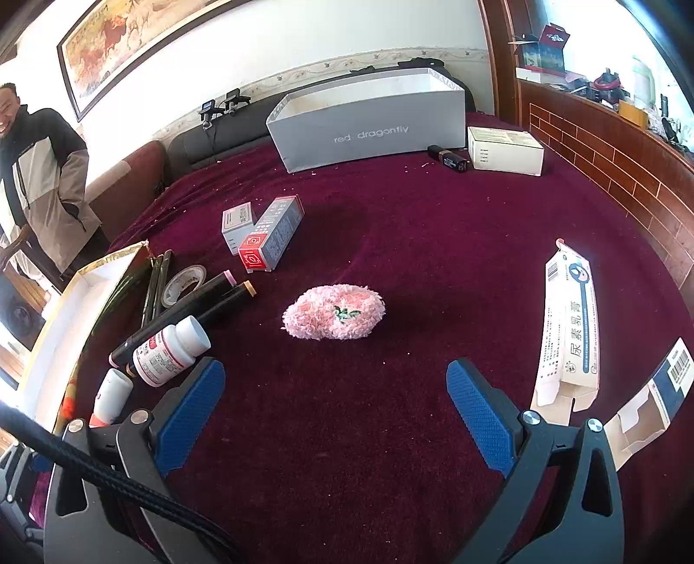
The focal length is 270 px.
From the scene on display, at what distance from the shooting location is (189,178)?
0.605 metres

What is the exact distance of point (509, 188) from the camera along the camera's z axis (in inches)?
9.89

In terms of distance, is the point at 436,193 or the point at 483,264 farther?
the point at 436,193

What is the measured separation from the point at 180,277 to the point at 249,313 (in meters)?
0.108

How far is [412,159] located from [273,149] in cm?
33.9

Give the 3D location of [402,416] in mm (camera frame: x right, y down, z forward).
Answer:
(38, 71, 131)

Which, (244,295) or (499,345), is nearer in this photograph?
(499,345)

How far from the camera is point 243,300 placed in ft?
0.715

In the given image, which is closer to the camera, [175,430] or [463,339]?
[175,430]

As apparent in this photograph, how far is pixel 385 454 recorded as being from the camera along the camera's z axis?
118 millimetres

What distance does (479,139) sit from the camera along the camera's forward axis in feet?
0.878

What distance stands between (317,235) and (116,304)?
239 millimetres

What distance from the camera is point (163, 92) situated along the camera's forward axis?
1.181 metres

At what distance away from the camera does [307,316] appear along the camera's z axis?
15.3 centimetres

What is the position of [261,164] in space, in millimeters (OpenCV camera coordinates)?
(-140, -235, 470)

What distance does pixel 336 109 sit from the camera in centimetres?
30.7

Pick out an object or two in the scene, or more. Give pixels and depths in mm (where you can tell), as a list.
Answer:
- person [39,174]
- grey shoe box [369,122]: 323 mm
- white carton [505,150]: 257 mm

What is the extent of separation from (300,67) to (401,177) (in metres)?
1.476
